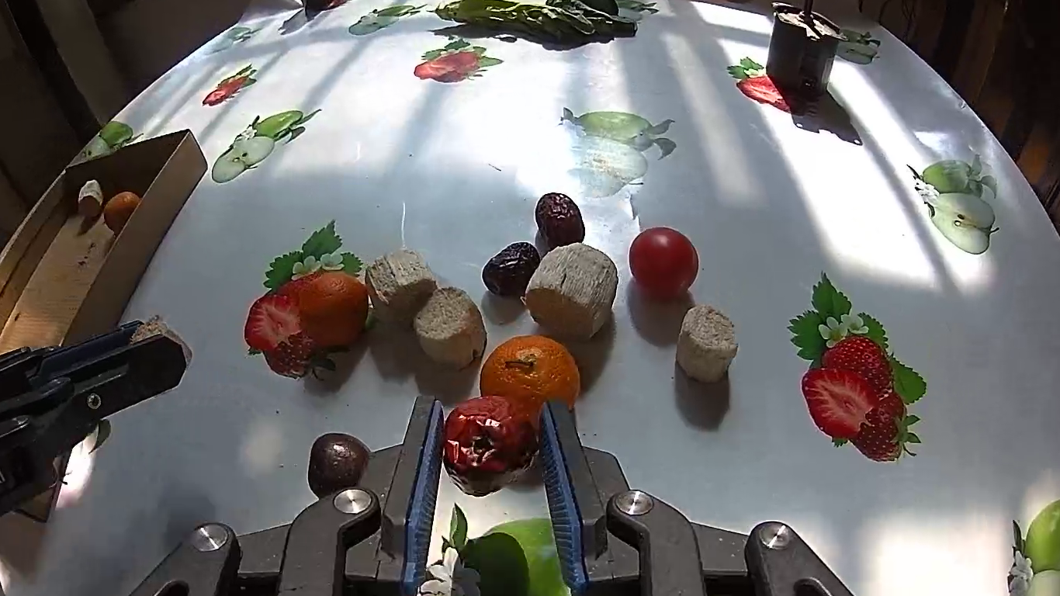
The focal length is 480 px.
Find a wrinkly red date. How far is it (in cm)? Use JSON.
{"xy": [490, 444], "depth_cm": 10.7}
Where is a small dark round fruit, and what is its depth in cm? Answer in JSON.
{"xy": [337, 462], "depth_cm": 15.5}
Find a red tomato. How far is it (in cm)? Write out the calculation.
Location: (663, 262)
Endpoints: (641, 291), (683, 234)
Size in pixels = √((683 - 641)² + (291 - 234)²) = 71 px
True size ≈ 3.0 cm
Depth = focal length × true size / size in pixels = 480 × 3.0 / 71 = 20.3 cm
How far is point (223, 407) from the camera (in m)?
0.196
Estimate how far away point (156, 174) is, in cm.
33.2
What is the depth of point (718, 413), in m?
0.166
